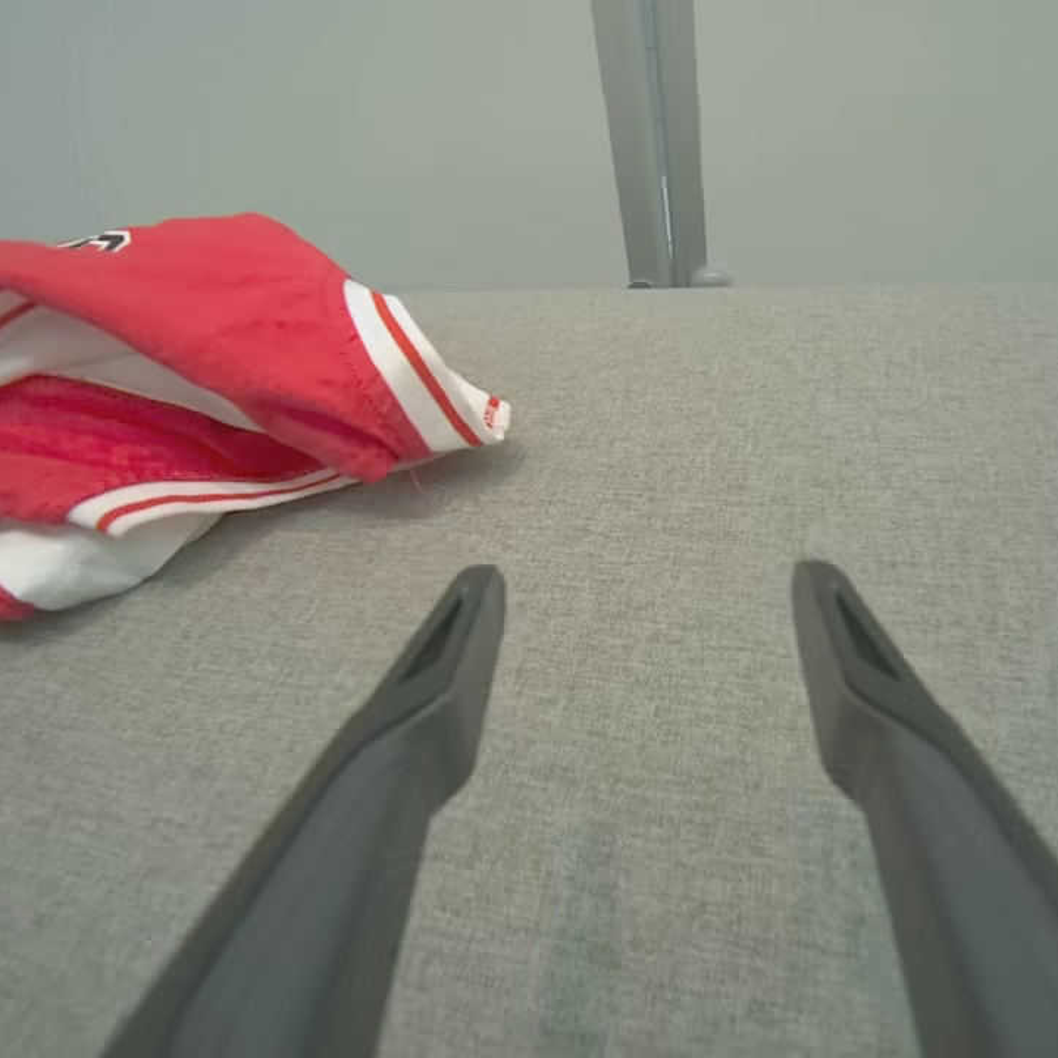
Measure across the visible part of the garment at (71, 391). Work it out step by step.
Actual span ~ 10.0 cm
Edges: (15, 242), (141, 579)
Span in pixels = sqrt((141 - 15)**2 + (579 - 242)**2) = 360 px
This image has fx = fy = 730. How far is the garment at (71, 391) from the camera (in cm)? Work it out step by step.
Distance = focal length * actual span / span in pixels = 730 * 10.0 / 360 = 20.3 cm
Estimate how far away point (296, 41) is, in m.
0.58
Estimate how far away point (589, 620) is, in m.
0.18
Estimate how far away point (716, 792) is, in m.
0.15
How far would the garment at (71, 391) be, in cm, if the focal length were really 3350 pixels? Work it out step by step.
Distance = focal length * actual span / span in pixels = 3350 * 10.0 / 360 = 93.1 cm
